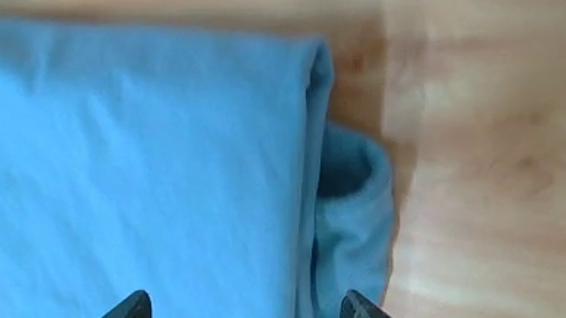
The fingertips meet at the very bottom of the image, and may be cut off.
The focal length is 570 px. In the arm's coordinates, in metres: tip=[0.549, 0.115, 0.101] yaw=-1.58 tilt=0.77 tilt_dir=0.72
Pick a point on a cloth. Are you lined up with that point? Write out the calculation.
Cloth: at (102, 162)
Where the gripper would land, going straight down: (343, 239)
Gap right in the image: about -0.103 m
Gap up in the image: about 0.018 m
Image right, in the arm's axes = (cos(yaw), sin(yaw)) = (cos(-1.58), sin(-1.58)) = (-0.009, -1.000)
Image up, in the arm's axes = (-sin(yaw), cos(yaw)) = (1.000, -0.009)
Move = gap right * image right + gap up * image up = -0.103 * (-0.009, -1.000) + 0.018 * (1.000, -0.009) = (0.019, 0.103) m
New position = tip + move = (0.549, 0.115) + (0.019, 0.103) = (0.568, 0.218) m
Length of the move = sqrt(0.019^2 + 0.103^2) = 0.105 m
Lined up (within 0.02 m)? 0.105 >= 0.02, so no
